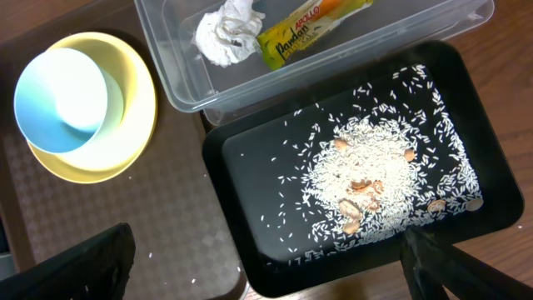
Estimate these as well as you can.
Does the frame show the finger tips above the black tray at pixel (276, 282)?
Yes.
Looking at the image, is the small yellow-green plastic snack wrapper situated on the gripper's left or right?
Right.
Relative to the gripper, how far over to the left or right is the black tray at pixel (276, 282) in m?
Right 0.013 metres.
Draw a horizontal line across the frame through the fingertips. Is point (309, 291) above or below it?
Below.
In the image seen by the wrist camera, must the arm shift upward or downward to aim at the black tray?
Down.
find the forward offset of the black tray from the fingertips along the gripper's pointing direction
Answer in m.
0.137 metres.
